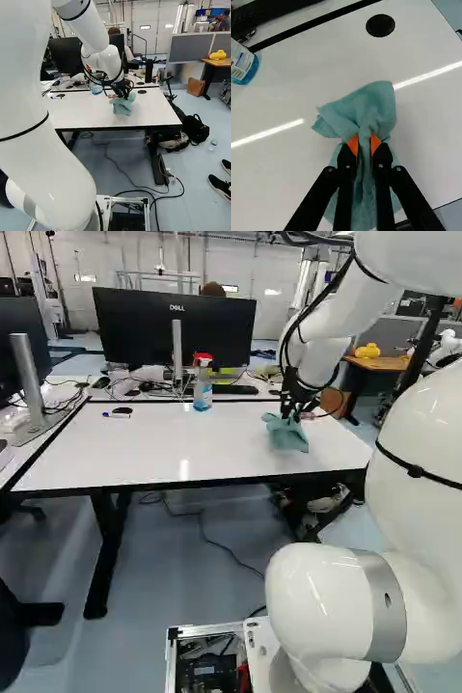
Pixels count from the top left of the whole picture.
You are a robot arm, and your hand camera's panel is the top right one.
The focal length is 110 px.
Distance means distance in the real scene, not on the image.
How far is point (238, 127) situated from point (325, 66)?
31.2cm

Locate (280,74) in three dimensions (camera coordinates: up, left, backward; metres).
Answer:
(0.125, 0.201, -0.389)

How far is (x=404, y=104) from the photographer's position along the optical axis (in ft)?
0.908

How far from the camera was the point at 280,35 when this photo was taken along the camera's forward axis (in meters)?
0.427

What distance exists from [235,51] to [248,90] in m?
0.109

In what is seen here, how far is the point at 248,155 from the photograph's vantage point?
344 millimetres

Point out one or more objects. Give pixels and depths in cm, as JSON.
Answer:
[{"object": "towel", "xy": [371, 103], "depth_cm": 14.4}]

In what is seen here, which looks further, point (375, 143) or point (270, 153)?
point (270, 153)

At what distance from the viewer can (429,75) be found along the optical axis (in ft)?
0.915

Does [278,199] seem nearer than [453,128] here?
No

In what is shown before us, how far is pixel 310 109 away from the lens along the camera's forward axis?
0.335 meters

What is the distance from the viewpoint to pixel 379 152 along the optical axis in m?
0.112

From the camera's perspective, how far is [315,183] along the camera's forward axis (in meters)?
0.112

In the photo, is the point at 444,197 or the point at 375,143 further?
the point at 444,197

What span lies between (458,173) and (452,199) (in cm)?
5.6

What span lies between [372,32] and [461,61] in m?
0.265

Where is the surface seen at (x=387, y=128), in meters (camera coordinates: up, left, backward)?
(-0.016, -0.052, -0.139)

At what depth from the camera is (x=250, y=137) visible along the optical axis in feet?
1.172
